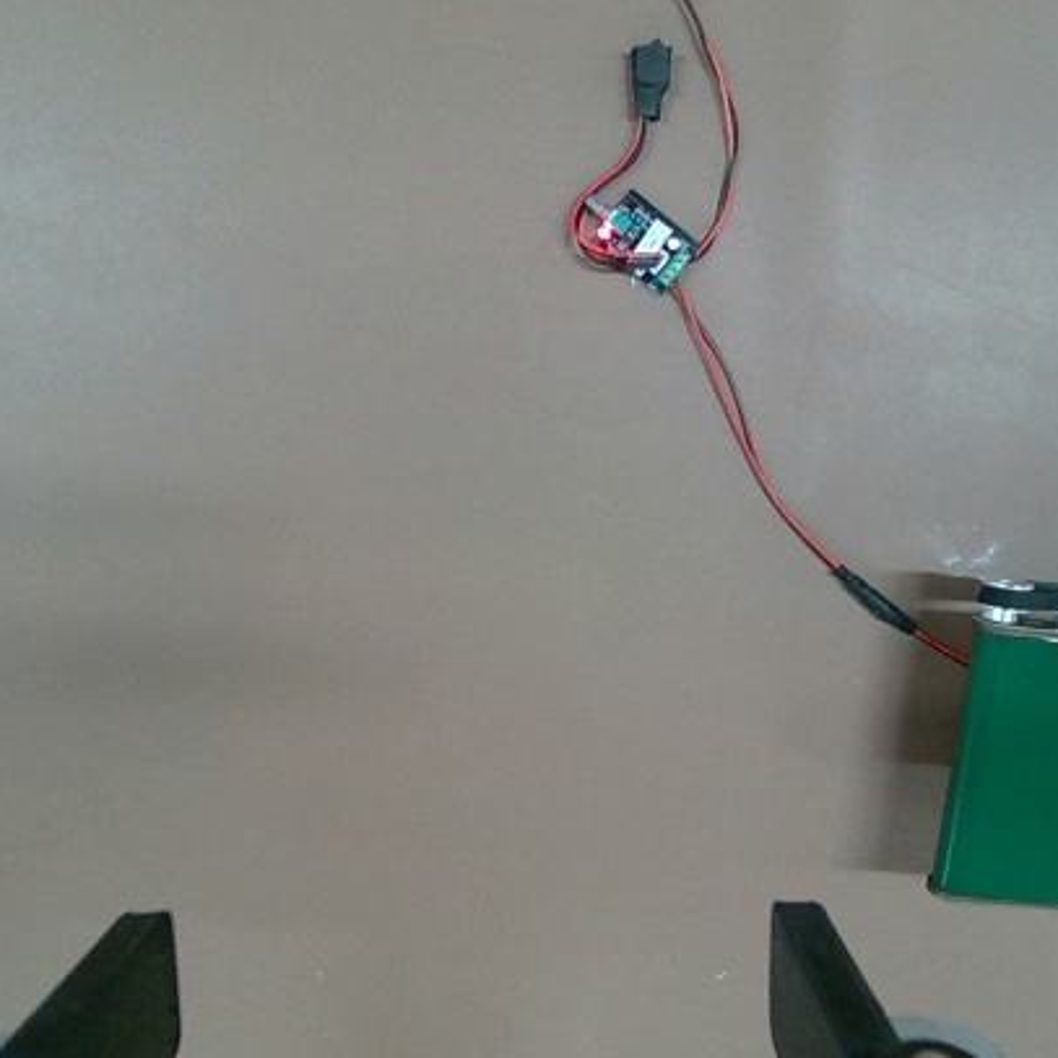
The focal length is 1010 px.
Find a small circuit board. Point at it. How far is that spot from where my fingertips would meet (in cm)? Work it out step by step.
Where the fingertips would meet: at (480, 930), depth ≈ 16.4 cm
Small circuit board: at (635, 227), depth ≈ 54.5 cm
Forward = object depth - fingertip depth = 54.5 - 16.4 = 38.1 cm
Right of the fingertips ≈ 6.0 cm
Down from the fingertips ≈ -23.7 cm
Total distance = √(forward² + right² + down²) = √(38.1² + 6.0² + (-23.7)²) = 45.3 cm
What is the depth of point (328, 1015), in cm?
63.3
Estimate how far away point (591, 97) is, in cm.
54.3
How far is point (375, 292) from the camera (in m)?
0.558
